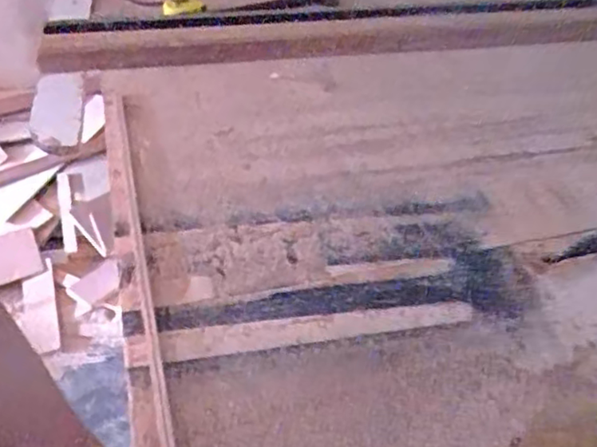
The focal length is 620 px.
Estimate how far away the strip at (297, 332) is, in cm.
64.8
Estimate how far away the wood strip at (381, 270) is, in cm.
71.3
